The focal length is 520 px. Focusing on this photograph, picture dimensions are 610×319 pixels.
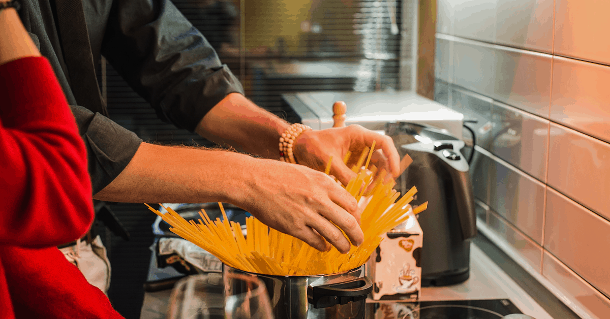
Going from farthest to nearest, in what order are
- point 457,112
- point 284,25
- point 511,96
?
point 284,25
point 457,112
point 511,96

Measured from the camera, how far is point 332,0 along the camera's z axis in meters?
2.07

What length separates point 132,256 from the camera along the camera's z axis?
211cm

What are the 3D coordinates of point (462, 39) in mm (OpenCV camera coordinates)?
(416, -316, 1381)

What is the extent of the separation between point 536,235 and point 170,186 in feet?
2.42

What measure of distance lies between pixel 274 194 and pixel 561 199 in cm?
58

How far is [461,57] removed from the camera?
1381mm

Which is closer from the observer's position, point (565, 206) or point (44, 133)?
point (44, 133)

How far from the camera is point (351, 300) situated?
590 mm

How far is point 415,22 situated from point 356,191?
4.97 ft

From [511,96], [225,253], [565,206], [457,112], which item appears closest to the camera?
[225,253]

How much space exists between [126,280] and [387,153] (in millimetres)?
1591

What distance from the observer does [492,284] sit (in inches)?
39.4

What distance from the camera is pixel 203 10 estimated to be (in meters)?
2.08

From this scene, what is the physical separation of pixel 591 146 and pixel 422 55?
36.3 inches

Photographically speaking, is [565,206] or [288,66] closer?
[565,206]

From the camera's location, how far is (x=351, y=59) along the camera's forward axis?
214 centimetres

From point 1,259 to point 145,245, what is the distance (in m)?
1.59

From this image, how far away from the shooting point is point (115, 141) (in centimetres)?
59

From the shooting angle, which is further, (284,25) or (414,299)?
(284,25)

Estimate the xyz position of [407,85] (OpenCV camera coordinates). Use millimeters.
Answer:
(417, -302, 2117)

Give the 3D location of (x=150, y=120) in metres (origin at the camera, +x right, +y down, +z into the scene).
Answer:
(-0.64, -0.16, 2.15)

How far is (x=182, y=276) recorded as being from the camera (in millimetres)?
953
